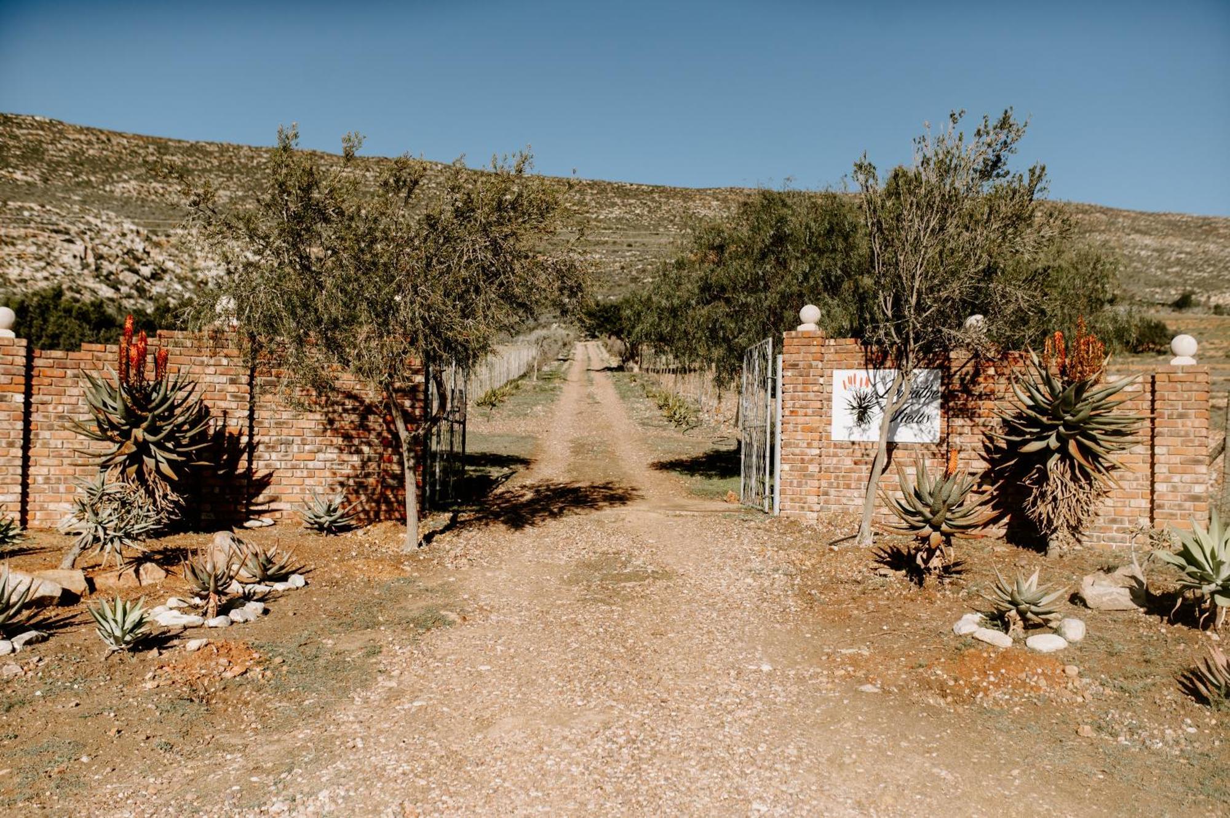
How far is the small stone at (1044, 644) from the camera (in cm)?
653.9
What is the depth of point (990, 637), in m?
6.738
